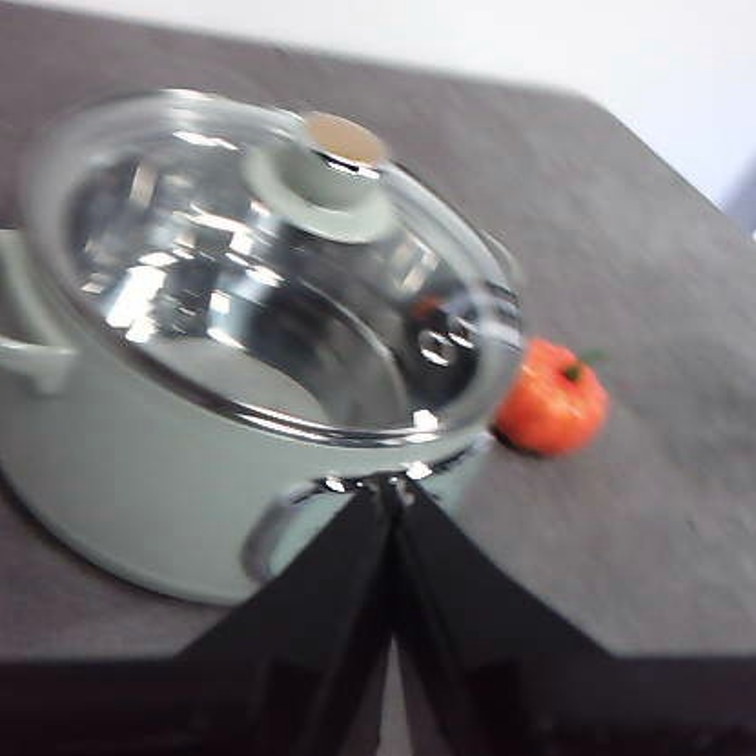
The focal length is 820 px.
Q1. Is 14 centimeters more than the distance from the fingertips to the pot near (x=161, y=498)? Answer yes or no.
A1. No

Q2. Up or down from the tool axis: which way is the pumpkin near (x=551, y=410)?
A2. down

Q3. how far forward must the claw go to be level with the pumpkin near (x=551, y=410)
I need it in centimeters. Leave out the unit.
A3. 37.4

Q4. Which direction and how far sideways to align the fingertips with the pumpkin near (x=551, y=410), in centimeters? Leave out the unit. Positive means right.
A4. +10.5

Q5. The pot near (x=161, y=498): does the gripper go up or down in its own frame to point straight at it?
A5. down

